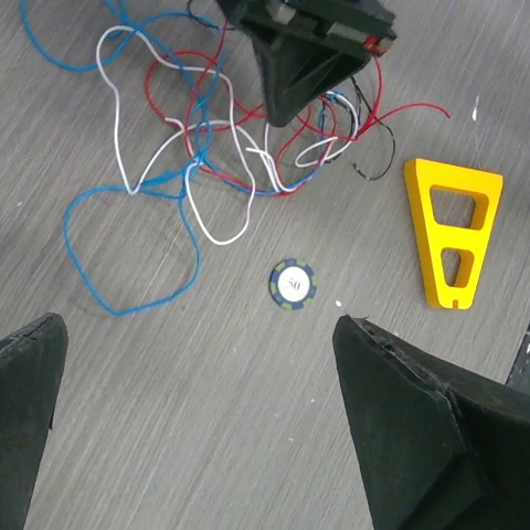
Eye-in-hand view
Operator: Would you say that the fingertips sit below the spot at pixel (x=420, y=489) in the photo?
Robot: no
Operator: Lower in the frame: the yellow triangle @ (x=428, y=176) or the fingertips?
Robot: the fingertips
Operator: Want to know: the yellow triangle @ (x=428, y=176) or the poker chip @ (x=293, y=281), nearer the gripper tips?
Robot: the poker chip
